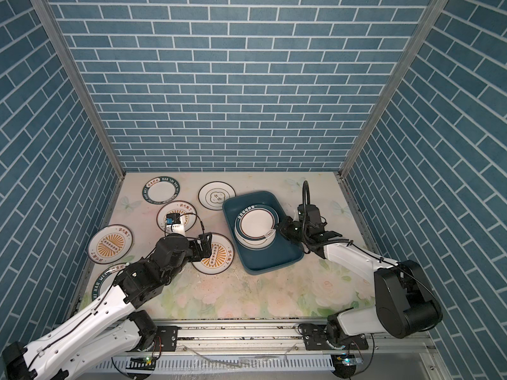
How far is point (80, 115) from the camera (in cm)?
94.3
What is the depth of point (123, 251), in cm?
94.9
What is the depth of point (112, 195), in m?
1.21
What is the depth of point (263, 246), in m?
0.94
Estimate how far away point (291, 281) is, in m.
0.88
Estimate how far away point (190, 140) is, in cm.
113.4
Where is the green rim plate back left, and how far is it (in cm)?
(159, 190), 116.7 cm
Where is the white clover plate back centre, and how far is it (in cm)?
(212, 195), 114.2 cm
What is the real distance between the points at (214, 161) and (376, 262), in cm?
89.9
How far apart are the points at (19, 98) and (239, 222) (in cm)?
82.5
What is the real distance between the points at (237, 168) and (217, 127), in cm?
27.7
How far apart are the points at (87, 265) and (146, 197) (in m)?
0.38
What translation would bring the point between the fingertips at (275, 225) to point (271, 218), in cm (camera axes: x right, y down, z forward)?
-0.7, -2.3, 4.1
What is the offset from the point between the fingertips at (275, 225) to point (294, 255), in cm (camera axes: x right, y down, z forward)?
7.8, 12.0, 0.9
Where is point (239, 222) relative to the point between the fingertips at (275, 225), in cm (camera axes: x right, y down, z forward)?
-13.8, -0.6, 7.7
